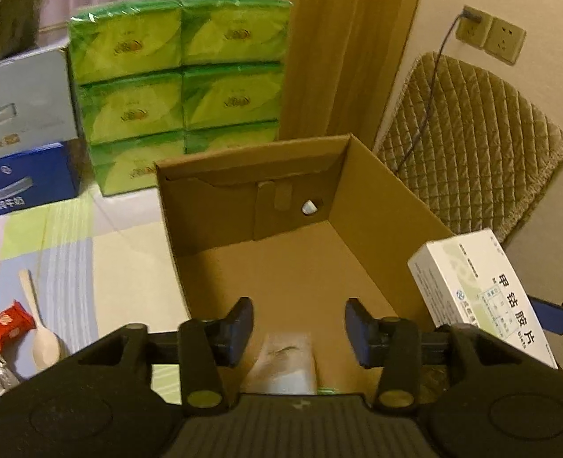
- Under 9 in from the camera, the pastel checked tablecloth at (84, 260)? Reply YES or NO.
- NO
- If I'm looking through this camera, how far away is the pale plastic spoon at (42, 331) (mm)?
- approx. 267 mm
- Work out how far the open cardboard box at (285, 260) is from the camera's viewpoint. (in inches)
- approx. 15.1 in
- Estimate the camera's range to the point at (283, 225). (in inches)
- approx. 15.8 in
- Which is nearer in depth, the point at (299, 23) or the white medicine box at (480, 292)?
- the white medicine box at (480, 292)
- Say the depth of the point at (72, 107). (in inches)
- approx. 12.9 in
